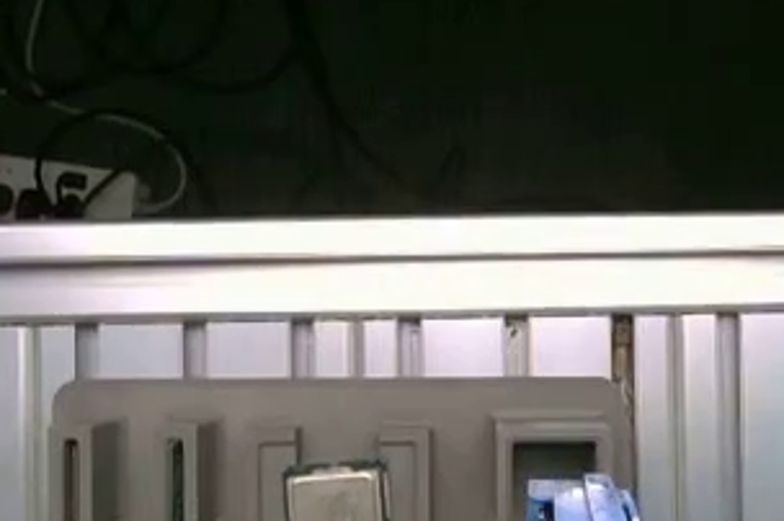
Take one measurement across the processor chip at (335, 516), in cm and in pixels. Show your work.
Physical size ≈ 3.6 cm
Endpoints: (286, 519), (386, 514)
Size in the image = √((386 − 286)² + (519 − 514)²) = 100 px
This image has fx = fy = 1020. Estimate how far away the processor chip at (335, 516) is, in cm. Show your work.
Distance from the camera = focal length × physical size / size in the image = 1020 × 3.6 / 100 = 36.7 cm
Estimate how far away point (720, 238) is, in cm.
38.8
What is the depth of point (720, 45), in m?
1.234
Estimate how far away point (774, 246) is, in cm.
38.8
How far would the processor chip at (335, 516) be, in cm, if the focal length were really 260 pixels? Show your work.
Distance from the camera = focal length × physical size / size in the image = 260 × 3.6 / 100 = 9.4 cm
